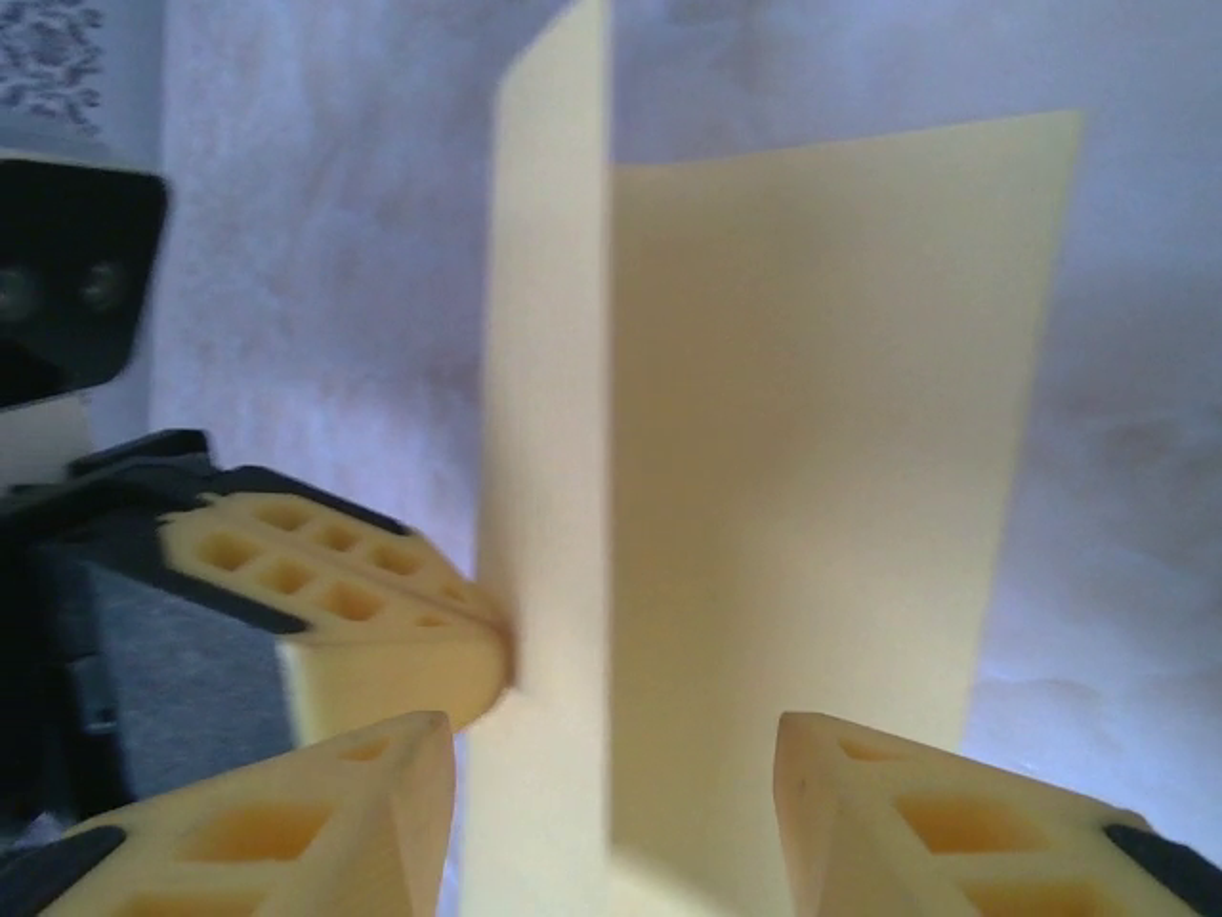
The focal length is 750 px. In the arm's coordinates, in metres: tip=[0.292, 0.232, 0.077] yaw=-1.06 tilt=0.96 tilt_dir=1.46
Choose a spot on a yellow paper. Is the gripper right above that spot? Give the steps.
Yellow paper: at (760, 362)
Spot straight below the gripper: (887, 670)
Offset right in the picture ≈ -0.026 m
Offset up in the picture ≈ 0.059 m
Picture right, in the arm's axes = (cos(yaw), sin(yaw)) = (cos(-1.06), sin(-1.06)) = (0.489, -0.872)
Picture up, in the arm's axes = (-sin(yaw), cos(yaw)) = (0.872, 0.489)
Move = offset right × picture right + offset up × picture up = -0.026 × (0.489, -0.872) + 0.059 × (0.872, 0.489) = (0.039, 0.052) m
Goal = tip + move = (0.292, 0.232) + (0.039, 0.052) = (0.331, 0.284) m
Distance to move = √(0.039² + 0.052²) = 0.065 m
Lined up (within 0.02 m)? 0.065 ≥ 0.02, so no
